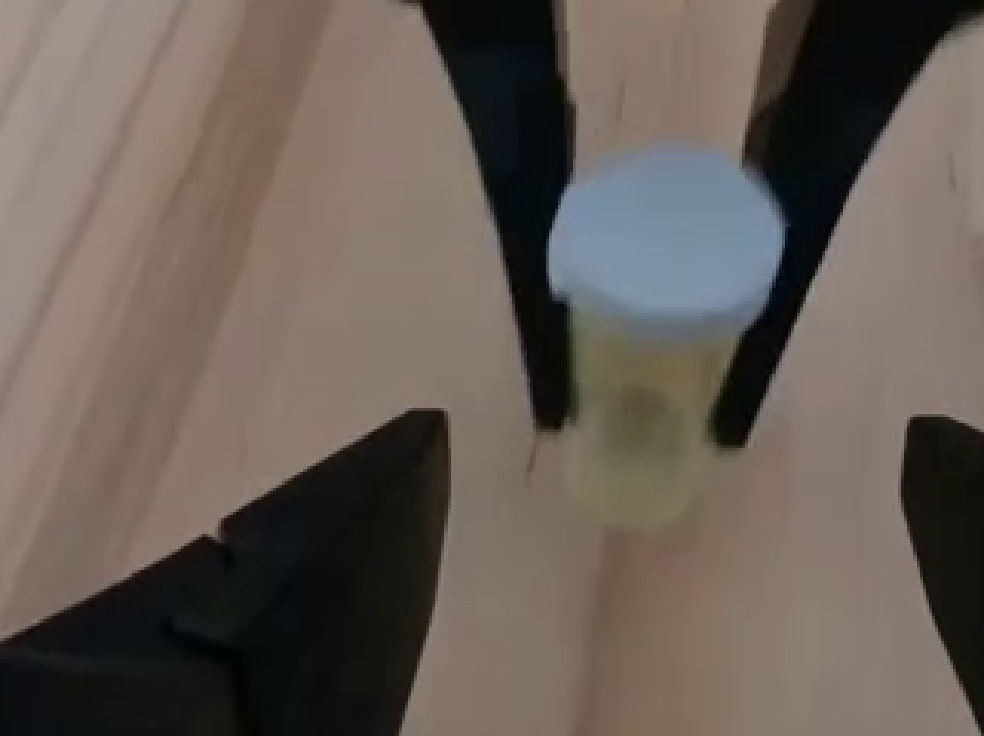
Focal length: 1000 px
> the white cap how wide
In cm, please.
2.7cm
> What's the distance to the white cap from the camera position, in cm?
11.6cm.
